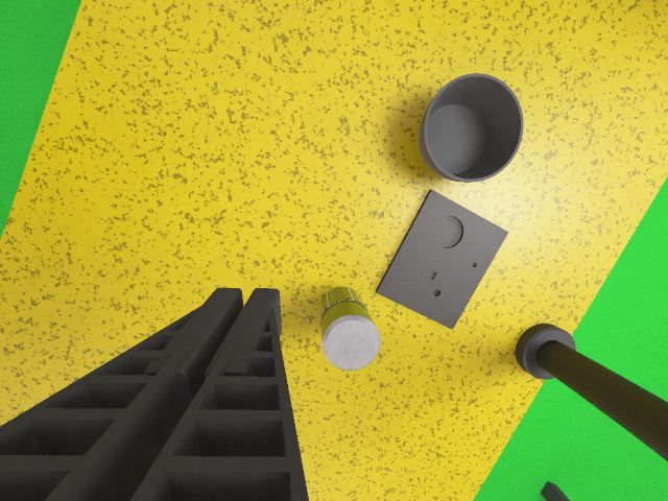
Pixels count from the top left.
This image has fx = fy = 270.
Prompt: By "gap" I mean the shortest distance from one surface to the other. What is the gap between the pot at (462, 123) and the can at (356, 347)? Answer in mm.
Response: 195 mm

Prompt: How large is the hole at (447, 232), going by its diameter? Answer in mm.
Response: 49 mm

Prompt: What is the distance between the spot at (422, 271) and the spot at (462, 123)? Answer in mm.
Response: 219 mm

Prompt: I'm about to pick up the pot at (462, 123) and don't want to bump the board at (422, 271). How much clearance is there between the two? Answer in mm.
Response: 21 mm

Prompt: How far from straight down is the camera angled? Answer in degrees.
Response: 9°

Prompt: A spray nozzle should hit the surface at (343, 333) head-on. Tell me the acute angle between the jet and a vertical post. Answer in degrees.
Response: 0°

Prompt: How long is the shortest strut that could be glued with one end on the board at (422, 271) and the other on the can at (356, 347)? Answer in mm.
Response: 24 mm

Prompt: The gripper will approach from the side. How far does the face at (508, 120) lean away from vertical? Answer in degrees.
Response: 10°

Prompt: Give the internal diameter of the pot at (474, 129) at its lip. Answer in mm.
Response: 120 mm

